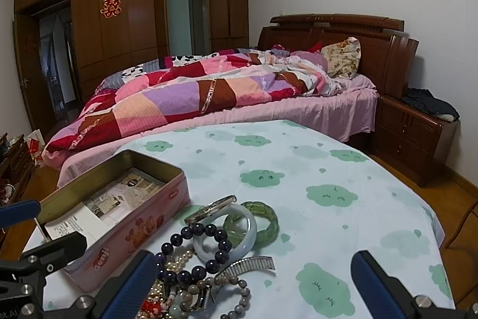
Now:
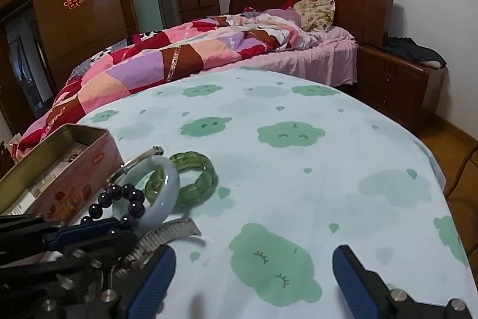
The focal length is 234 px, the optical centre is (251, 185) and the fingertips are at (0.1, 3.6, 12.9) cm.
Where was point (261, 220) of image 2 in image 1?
[317, 261]
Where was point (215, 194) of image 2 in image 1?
[278, 238]
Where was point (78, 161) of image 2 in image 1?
[158, 195]
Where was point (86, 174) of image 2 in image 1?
[162, 206]
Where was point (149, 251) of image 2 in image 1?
[231, 277]
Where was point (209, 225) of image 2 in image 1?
[278, 262]
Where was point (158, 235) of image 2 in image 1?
[240, 266]
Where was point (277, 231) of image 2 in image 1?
[327, 269]
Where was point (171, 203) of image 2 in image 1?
[251, 244]
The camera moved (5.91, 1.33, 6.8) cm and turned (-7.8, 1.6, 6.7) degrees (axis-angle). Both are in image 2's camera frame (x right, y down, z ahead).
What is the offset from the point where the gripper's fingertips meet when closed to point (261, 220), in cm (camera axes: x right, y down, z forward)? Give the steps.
In image 1: (317, 261)
Lens distortion: too large to triangulate
Depth ≈ 16.9 cm
Right of the camera = (x - centre x) × depth / focal length = (261 - 251) × 16.9 / 234 = 0.7 cm
Down from the camera = (y - centre y) × depth / focal length = (220 - 185) × 16.9 / 234 = 2.5 cm
Offset = (right, down, depth) - fingertips = (0.7, 2.5, 16.9) - (0.1, 3.6, 12.9) = (0.6, -1.1, 4.0) cm
Between the fingers? no
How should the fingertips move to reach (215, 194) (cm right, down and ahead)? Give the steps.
In image 1: (278, 238)
Lens distortion: small
With the camera's turn undone = (278, 238) rotated by (7.8, -1.6, -6.7) degrees = (275, 202)
Shift in x = 275 - 215 = 60 px
Pixels from centre = 275 - 251 = 24 px
Depth = (focal length × move right - pixels from centre × move ahead) / shift = (234 × 5.91 - 24 × 6.8) / 60 = (1382.94 - 163.2) / 60 = 1219.74 / 60 = 20.3 cm
Right of the camera = (x - centre x) × depth / focal length = (215 - 251) × 20.3 / 234 = -3.1 cm
Down from the camera = (y - centre y) × depth / focal length = (194 - 185) × 20.3 / 234 = 0.8 cm
Offset = (right, down, depth) - fingertips = (-3.1, 0.8, 20.3) - (0.1, 3.6, 12.9) = (-3.2, -2.8, 7.4) cm
Between the fingers? no
